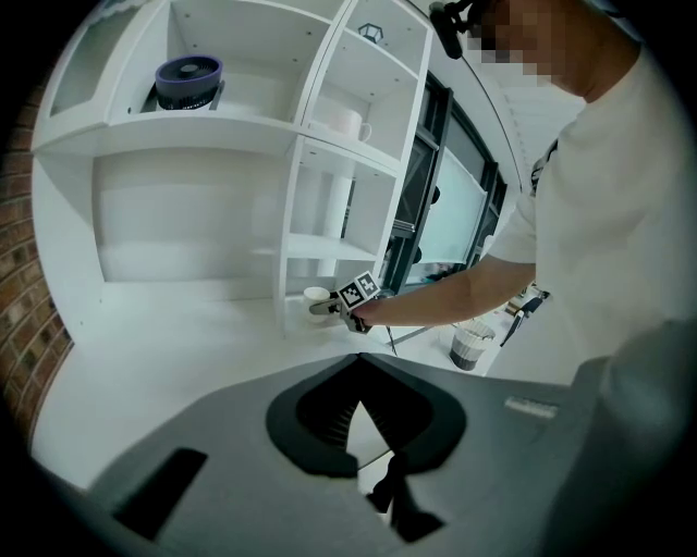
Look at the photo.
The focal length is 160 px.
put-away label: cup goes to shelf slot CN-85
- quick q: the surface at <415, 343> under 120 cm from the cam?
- Nope.
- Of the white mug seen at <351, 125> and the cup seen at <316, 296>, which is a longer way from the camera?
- The cup.
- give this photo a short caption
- reaching for a cup on white shelves
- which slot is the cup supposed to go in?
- the cup goes in shelf slot CN-85.
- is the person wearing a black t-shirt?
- no, it's white
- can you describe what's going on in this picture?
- a person in a white t-shirt is reaching toward a white shelving unit with a gripper that has black and white square markers on it, right by a small pale cup. a round dark purple and black object and a white mug sit on the higher shelves. there's a brick wall on the left and dark-framed windows behind the shelves.
